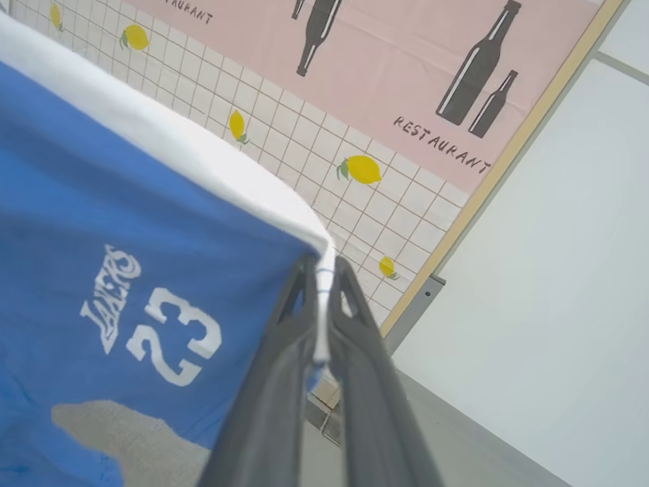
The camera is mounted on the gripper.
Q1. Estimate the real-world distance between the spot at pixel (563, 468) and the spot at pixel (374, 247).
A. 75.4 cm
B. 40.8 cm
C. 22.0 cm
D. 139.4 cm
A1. A

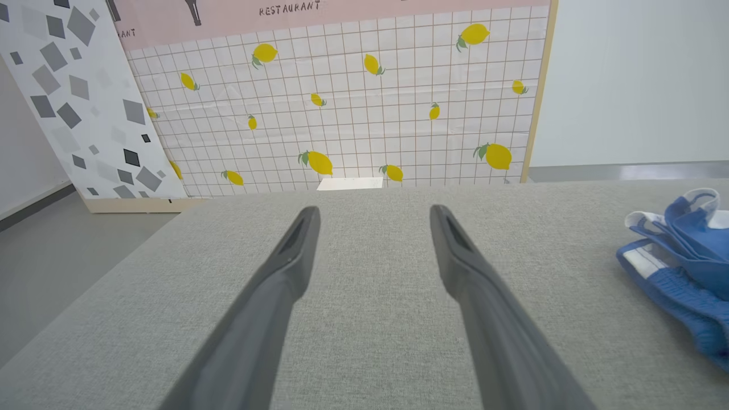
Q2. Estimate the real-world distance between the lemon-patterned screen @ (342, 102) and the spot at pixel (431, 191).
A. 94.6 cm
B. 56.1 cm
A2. B

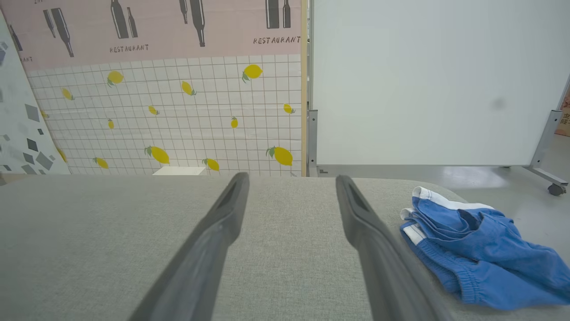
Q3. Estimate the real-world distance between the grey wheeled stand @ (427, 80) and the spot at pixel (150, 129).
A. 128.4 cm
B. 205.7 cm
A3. A

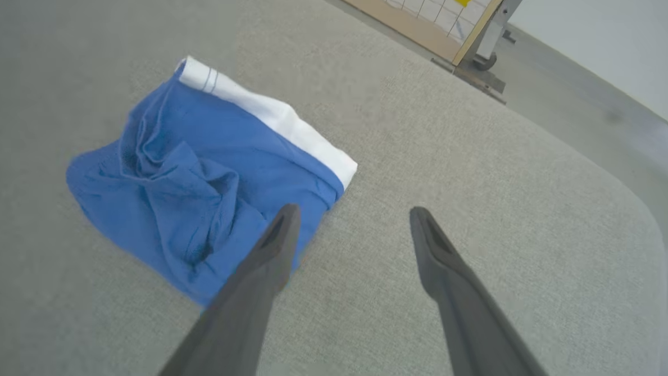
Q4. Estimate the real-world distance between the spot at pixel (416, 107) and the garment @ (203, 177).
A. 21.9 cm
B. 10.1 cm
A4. A

